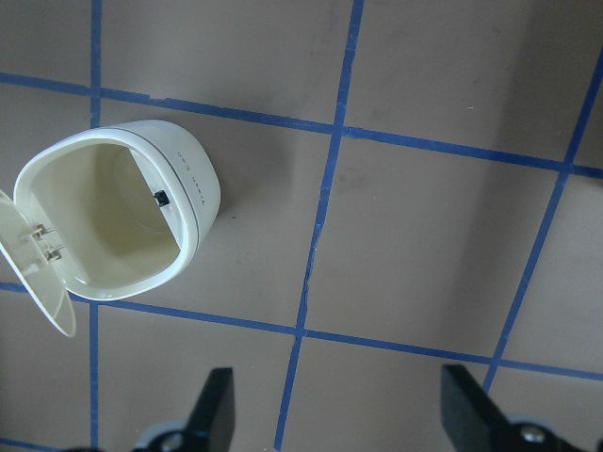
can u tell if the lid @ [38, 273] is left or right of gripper To line up with the lid @ [38, 273], the gripper must shift left.
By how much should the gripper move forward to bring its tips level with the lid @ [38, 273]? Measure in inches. To be level with the lid @ [38, 273], the gripper must still advance 6.4 inches.
